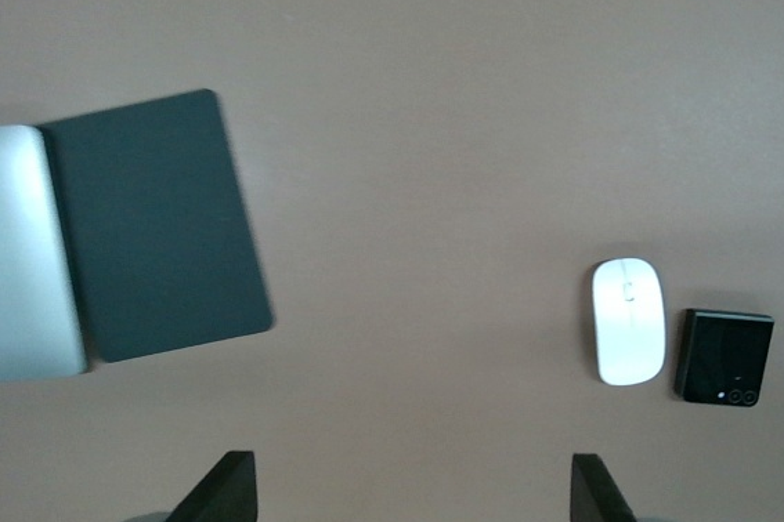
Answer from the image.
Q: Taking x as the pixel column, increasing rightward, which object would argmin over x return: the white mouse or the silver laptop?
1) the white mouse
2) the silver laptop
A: 2
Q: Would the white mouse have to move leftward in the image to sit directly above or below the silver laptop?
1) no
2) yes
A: 2
